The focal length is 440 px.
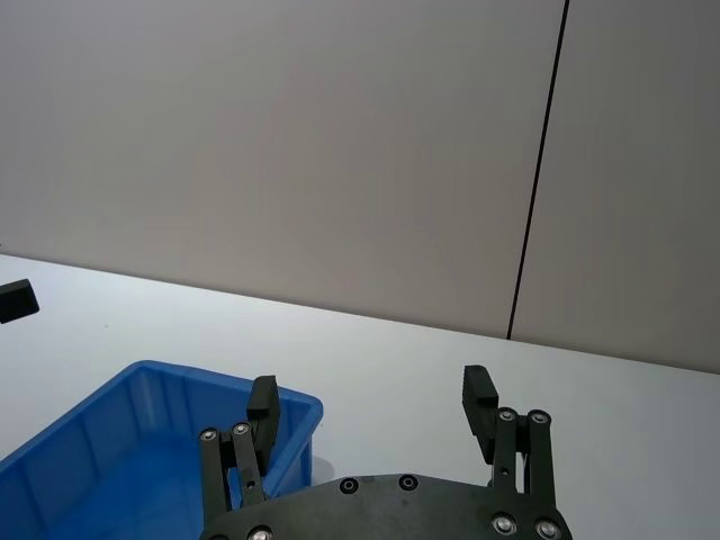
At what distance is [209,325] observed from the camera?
0.57 m

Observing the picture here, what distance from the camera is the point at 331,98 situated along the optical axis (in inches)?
20.34

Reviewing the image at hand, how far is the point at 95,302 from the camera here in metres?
0.62

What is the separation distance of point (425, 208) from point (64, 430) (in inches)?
16.08

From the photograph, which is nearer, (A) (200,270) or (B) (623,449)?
(B) (623,449)

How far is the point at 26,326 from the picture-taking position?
562 mm

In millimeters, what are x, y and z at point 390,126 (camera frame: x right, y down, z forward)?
(37, -165, 507)

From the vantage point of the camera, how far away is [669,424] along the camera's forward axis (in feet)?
1.40

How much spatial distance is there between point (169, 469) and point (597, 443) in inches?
14.93

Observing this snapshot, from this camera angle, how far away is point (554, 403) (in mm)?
453

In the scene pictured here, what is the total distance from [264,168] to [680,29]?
1.498 ft

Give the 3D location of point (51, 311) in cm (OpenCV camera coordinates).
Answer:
(-41.8, 5.5, 59.7)

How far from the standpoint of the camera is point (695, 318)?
47.7 centimetres

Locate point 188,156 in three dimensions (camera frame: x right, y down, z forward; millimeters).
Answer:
(-236, -157, 611)

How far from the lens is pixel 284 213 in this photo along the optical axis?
597 millimetres

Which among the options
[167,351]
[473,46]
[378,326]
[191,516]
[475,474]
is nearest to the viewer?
[191,516]

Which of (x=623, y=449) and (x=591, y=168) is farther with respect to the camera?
(x=591, y=168)

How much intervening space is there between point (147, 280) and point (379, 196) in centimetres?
40.2

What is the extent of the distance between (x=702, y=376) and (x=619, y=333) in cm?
9.5

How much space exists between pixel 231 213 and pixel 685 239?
0.55 meters

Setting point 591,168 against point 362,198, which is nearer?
point 591,168

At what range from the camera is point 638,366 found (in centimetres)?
50.6

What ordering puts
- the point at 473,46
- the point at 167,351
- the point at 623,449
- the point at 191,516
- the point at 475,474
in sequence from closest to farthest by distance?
1. the point at 191,516
2. the point at 475,474
3. the point at 623,449
4. the point at 473,46
5. the point at 167,351
